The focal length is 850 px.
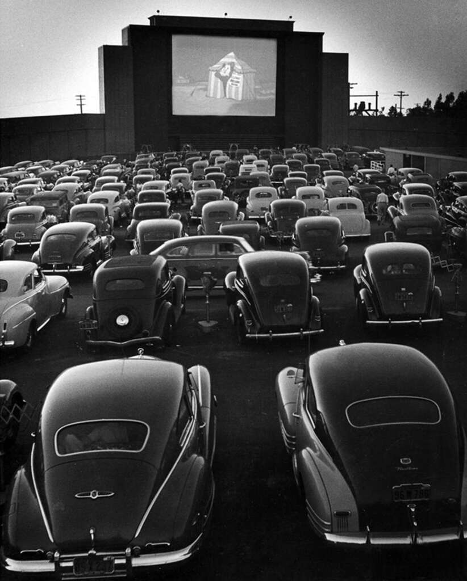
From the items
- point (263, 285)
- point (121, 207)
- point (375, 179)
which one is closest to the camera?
point (263, 285)

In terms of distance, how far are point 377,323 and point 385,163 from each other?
4415 centimetres

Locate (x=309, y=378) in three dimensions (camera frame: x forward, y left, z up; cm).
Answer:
(805, -73, -83)

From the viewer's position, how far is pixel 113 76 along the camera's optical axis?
74125 millimetres

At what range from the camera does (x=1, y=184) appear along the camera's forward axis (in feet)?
137

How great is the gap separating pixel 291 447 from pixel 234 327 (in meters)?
6.03

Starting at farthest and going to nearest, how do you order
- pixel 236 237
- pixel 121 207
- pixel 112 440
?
pixel 121 207, pixel 236 237, pixel 112 440

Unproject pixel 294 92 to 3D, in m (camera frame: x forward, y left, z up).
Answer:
(76.19, -5.49, 17.81)

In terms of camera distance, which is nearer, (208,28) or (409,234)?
(409,234)

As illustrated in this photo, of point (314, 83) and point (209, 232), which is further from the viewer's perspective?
point (314, 83)

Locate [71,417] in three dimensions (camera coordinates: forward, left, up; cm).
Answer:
(724, 138, -109)

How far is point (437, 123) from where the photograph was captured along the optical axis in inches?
2825

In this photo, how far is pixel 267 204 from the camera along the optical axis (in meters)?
31.1

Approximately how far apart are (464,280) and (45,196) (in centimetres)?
1605

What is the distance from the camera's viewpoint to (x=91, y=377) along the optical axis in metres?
7.85

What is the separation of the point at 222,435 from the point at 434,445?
3270 millimetres

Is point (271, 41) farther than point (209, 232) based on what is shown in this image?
Yes

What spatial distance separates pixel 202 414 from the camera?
8.69m

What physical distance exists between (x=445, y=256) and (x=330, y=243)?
13.8ft

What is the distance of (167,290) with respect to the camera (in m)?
14.4

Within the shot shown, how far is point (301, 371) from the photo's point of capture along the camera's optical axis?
9625 mm

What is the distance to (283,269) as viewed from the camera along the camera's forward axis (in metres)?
13.8

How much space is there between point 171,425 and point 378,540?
198 cm
